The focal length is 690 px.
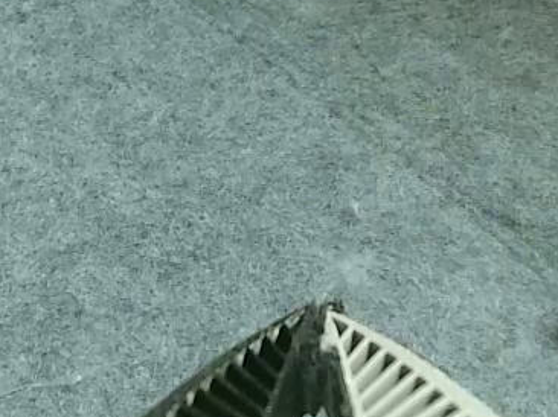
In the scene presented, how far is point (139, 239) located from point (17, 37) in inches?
4.53

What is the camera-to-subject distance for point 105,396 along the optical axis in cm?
22.6

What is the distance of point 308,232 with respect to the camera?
0.821ft

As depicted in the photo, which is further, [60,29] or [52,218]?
[60,29]

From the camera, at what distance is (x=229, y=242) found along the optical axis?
25.0cm

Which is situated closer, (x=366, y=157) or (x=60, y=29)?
(x=366, y=157)

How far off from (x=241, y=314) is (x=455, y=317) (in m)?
0.073

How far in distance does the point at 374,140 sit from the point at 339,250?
0.164 feet

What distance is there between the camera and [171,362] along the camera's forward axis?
9.04 inches

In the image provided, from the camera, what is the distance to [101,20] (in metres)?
0.307

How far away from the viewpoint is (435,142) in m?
0.266

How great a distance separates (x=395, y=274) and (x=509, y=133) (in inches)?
3.07

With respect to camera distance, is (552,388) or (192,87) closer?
(552,388)

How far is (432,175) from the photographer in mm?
259

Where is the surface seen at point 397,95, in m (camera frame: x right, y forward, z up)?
(0.048, 0.279, 0.046)

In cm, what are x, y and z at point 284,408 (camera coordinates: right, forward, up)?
(0.1, 11.3, -3.3)

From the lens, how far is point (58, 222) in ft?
0.849

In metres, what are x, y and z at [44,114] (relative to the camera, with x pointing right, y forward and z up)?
(-0.092, 0.283, 0.037)

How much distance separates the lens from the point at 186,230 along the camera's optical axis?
0.254 metres

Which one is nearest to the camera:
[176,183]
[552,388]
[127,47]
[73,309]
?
[552,388]

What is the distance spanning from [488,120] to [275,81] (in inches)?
3.47

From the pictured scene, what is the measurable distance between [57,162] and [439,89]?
153 mm

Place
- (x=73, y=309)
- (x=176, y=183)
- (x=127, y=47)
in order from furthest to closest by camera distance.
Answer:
(x=127, y=47), (x=176, y=183), (x=73, y=309)
